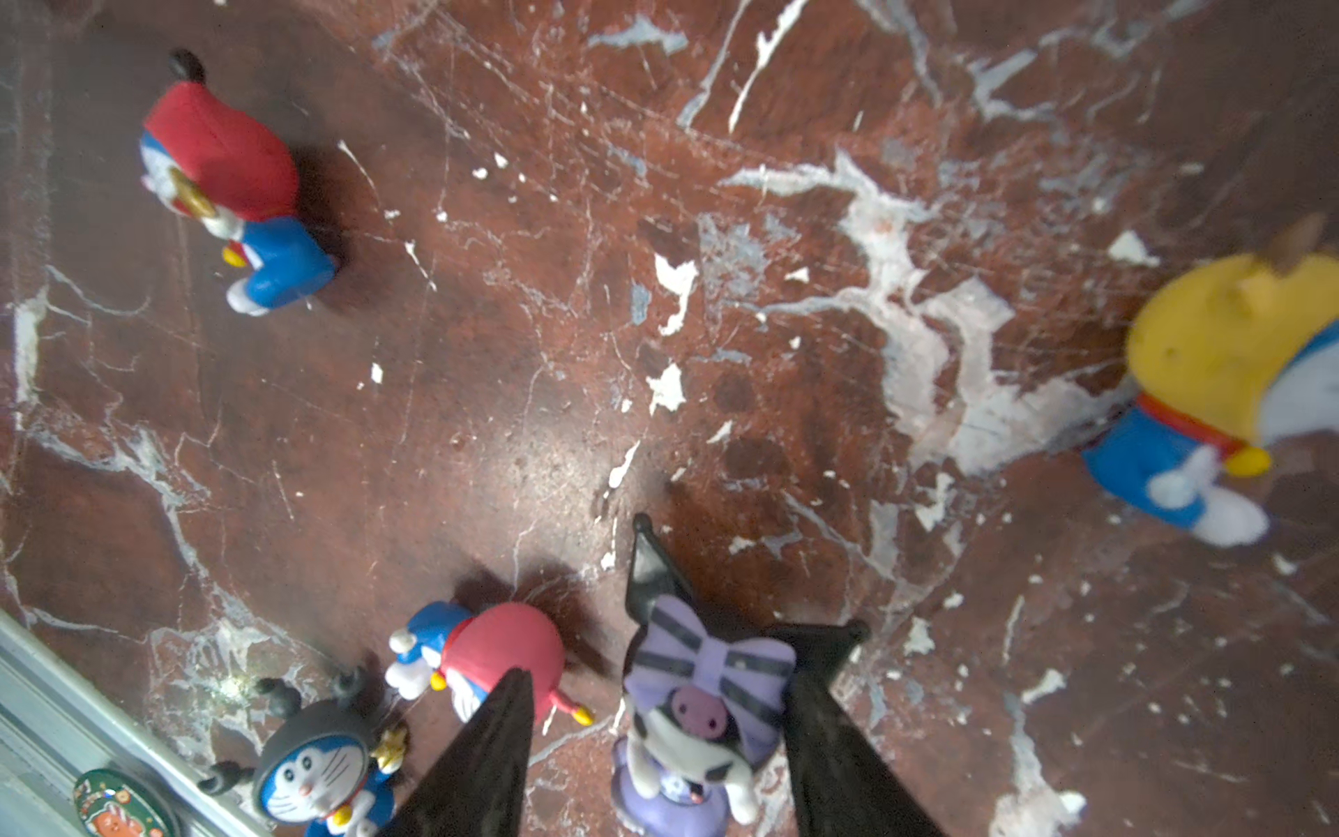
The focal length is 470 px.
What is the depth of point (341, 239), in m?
0.128
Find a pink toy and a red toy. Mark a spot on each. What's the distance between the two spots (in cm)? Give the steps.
Pink toy: pixel (492, 653), depth ≈ 11.2 cm
Red toy: pixel (225, 182), depth ≈ 10.5 cm
Gap in the image plane ≈ 11.7 cm
Depth gap = 11.2 - 10.5 = 0.7 cm
Distance = √(gap in the image plane² + depth gap²) = √(11.7² + 0.7²) = 11.7 cm
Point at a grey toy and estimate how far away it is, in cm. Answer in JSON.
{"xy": [319, 768], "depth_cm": 13.4}
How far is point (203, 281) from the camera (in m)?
0.141
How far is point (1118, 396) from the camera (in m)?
0.096
